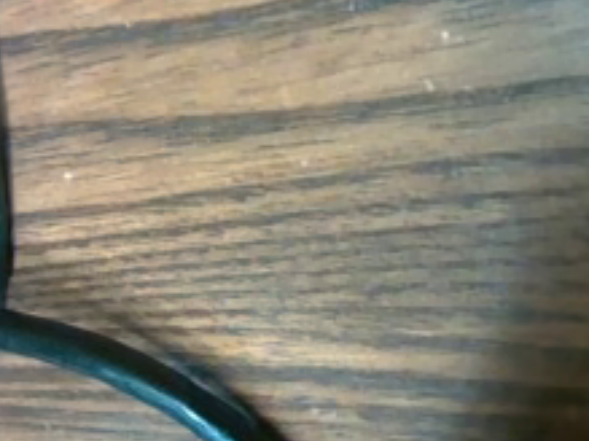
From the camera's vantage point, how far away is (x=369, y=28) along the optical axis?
75mm

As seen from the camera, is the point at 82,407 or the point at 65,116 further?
the point at 82,407

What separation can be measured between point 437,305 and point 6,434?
87 millimetres

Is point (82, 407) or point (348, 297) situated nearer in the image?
point (348, 297)

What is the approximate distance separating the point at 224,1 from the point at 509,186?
0.031 metres

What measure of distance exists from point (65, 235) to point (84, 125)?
0.017m

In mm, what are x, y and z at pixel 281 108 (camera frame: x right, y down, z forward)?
(-1, -10, 85)

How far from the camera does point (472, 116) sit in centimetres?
7.3

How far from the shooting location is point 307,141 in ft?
0.277

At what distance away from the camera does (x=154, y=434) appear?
0.122 meters

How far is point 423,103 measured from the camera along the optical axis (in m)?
0.075

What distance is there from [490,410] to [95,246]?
5.2 cm

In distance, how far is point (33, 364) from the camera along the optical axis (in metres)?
0.131

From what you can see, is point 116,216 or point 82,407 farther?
point 82,407

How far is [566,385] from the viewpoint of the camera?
78 millimetres

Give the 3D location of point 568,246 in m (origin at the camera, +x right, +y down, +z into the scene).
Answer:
(0.023, 0.002, 0.072)

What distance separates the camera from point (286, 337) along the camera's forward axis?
0.098 meters

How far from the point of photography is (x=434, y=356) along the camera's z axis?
0.283 feet

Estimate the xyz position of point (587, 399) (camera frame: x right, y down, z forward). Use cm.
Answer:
(2.7, 1.7, 7.7)

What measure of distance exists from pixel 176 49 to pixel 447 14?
30 millimetres
